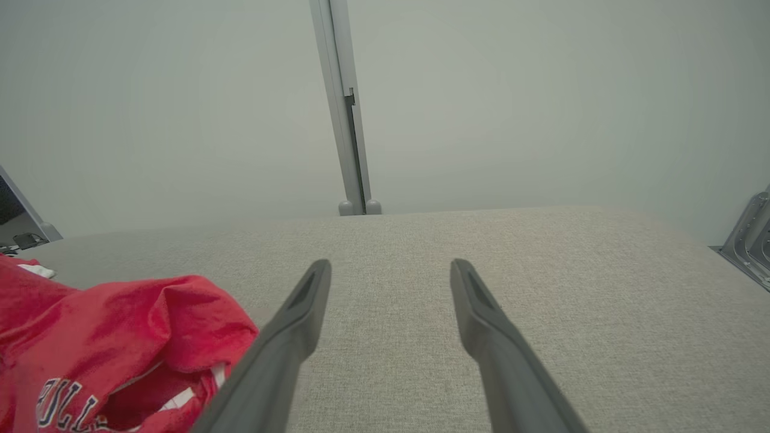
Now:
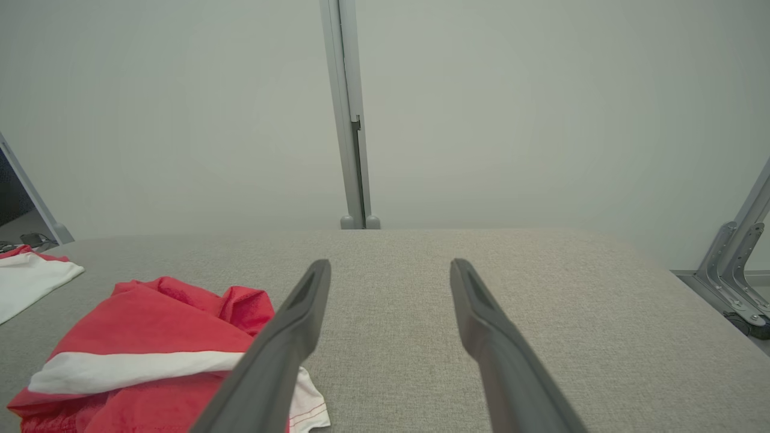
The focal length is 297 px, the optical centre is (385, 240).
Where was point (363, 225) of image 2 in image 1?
[363, 209]
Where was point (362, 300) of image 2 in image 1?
[360, 300]
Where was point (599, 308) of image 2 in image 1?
[642, 298]
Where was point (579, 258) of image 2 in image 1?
[611, 239]
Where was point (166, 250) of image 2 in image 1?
[144, 247]
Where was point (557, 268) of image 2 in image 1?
[587, 252]
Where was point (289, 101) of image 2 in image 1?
[275, 77]
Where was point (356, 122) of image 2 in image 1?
[349, 97]
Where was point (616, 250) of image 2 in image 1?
[651, 228]
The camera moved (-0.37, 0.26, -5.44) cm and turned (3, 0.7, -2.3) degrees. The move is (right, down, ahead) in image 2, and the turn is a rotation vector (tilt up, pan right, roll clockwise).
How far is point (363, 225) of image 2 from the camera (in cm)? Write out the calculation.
Same point in image 1: (363, 209)
Lens distortion: small
Corrected for the turn = (363, 209) rotated by (-3, -0.7, 2.3) degrees = (360, 224)
Parallax in x = 360 − 363 = -3 px, too small to triangulate
Depth by eye ≈ 87.3 cm
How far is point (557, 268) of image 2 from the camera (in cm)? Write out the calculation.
Same point in image 1: (587, 252)
Lens distortion: small
Corrected for the turn = (587, 252) rotated by (-3, -0.7, 2.3) degrees = (582, 275)
Parallax in x = 582 − 557 = 25 px
Pixels from centre = 582 − 385 = 197 px
Depth = (focal length × move right − pixels from centre × move ahead) / parallax = (297 × (-0.37) − 197 × (-5.44)) / 25 = (-109.89 − (-1071.68)) / 25 = 961.79 / 25 = 38.5 cm
